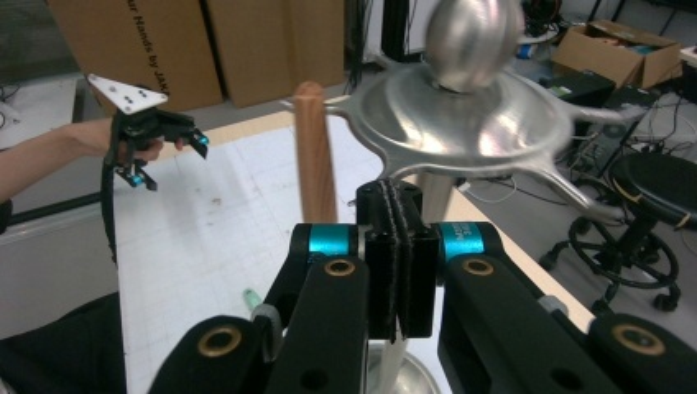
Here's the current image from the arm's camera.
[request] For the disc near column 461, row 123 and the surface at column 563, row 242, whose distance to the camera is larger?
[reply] The surface at column 563, row 242
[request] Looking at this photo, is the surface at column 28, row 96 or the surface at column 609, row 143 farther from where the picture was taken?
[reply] The surface at column 28, row 96
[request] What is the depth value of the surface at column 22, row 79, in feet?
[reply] About 7.3ft
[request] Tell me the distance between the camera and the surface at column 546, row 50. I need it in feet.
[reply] About 8.8ft
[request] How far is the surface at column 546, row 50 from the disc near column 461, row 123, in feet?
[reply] About 10.4ft
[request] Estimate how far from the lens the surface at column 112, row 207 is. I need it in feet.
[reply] About 2.1ft
